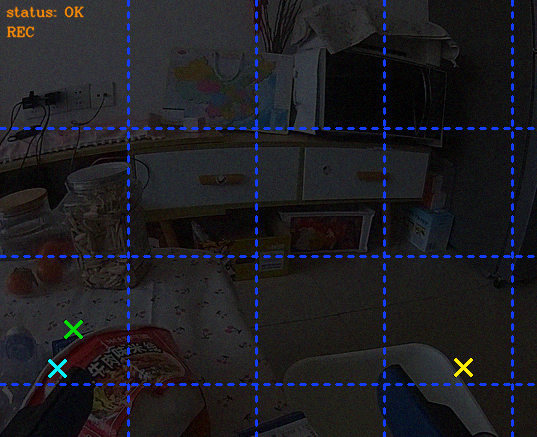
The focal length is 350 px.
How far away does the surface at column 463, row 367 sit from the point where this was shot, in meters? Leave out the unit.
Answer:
0.708
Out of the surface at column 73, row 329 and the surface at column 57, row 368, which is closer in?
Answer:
surface at column 57, row 368
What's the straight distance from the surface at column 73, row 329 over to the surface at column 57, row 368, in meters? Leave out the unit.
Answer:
0.159
